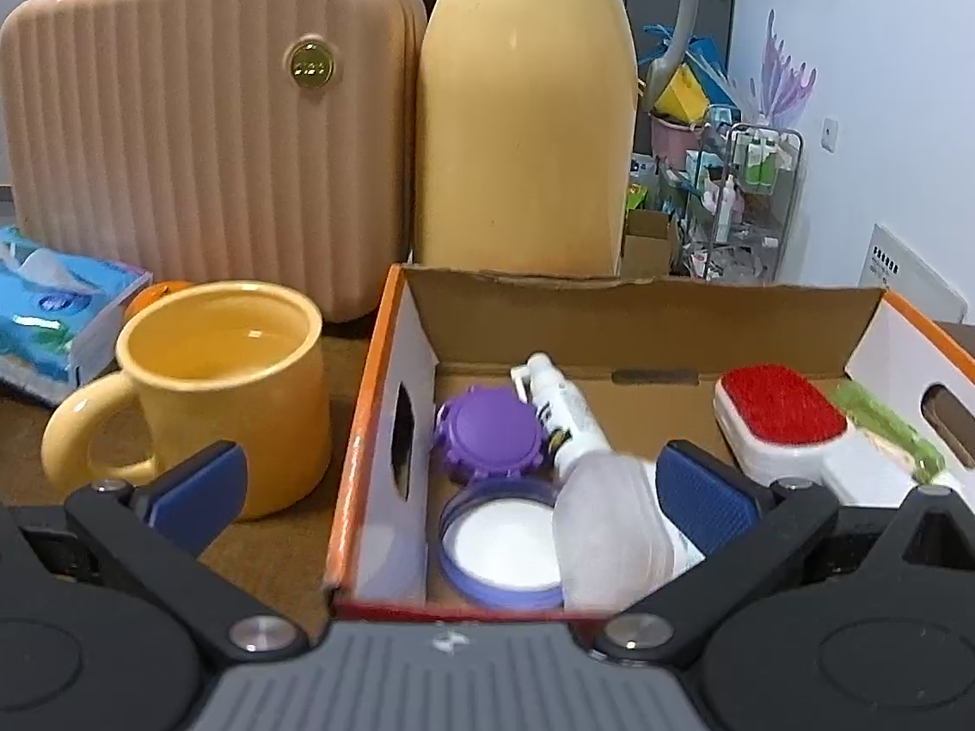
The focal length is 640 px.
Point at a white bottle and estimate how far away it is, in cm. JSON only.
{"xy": [573, 430], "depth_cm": 29.9}
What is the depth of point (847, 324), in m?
0.377
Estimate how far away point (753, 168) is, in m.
1.759
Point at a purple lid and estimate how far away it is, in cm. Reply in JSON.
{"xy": [487, 434], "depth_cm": 29.7}
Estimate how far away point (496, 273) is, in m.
0.368
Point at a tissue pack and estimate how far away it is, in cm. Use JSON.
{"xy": [27, 314], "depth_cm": 30.9}
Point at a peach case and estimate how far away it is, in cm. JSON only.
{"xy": [166, 143], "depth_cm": 37.5}
